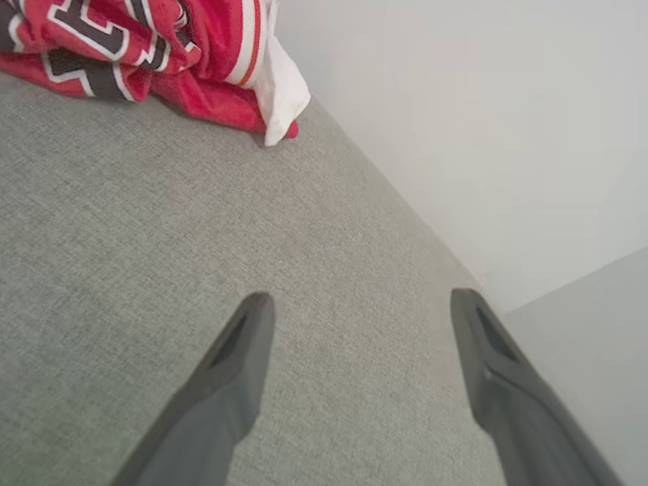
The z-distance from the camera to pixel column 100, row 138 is 0.20 meters.
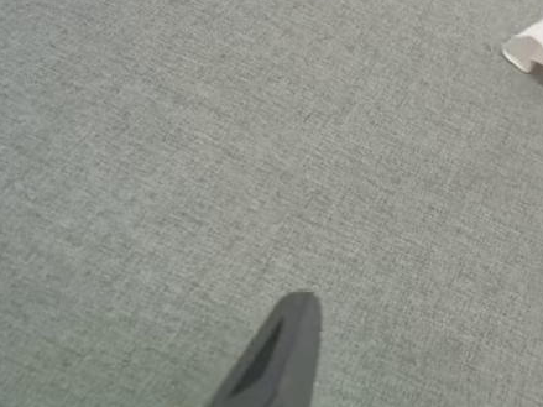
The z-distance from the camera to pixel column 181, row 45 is 0.22 meters.
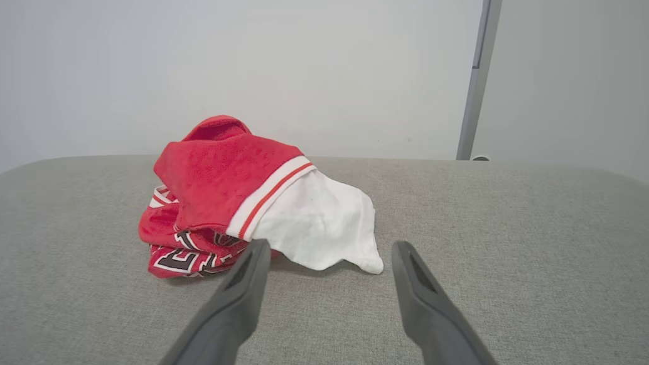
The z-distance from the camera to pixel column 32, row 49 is 0.65 meters.
